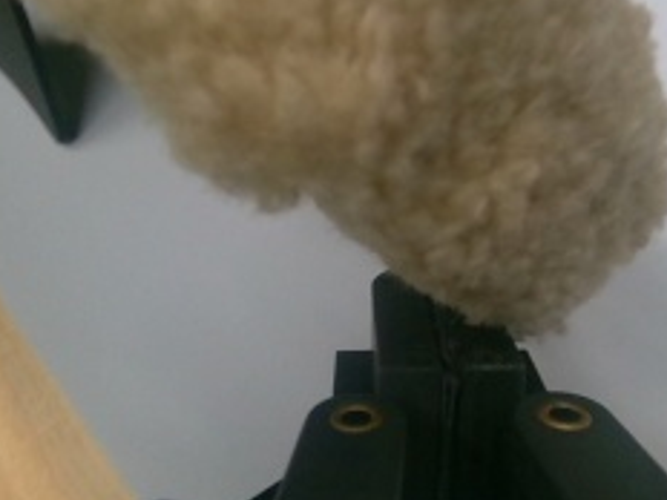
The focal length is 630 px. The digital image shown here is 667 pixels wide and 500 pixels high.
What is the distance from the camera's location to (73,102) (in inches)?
6.98

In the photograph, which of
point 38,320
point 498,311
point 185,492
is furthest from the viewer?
point 38,320

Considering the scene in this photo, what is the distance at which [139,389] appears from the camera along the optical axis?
144 mm

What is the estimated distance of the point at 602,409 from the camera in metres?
0.07

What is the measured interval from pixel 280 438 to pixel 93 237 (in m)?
0.07

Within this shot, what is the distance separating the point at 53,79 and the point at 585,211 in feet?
0.48

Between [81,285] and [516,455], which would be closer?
[516,455]

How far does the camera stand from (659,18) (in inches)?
6.15

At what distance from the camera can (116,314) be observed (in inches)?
6.00

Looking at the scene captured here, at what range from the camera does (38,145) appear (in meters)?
0.18

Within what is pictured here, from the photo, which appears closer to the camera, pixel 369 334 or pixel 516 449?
pixel 516 449

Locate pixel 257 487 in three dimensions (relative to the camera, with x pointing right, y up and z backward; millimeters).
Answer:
(-16, -49, -129)

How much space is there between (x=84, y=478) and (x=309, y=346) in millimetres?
58

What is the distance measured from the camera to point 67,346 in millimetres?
152

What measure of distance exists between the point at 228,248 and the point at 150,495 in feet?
0.19

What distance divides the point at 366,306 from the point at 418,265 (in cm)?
6.2

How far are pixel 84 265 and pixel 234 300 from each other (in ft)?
0.14

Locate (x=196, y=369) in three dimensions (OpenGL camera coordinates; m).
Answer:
(-0.031, -0.027, -0.143)

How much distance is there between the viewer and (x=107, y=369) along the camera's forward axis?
0.15m

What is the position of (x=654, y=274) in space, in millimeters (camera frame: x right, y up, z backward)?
(70, -5, -131)

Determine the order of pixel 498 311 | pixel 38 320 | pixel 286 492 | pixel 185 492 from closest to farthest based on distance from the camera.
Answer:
pixel 286 492
pixel 498 311
pixel 185 492
pixel 38 320

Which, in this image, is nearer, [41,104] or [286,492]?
[286,492]

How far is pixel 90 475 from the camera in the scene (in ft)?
0.46
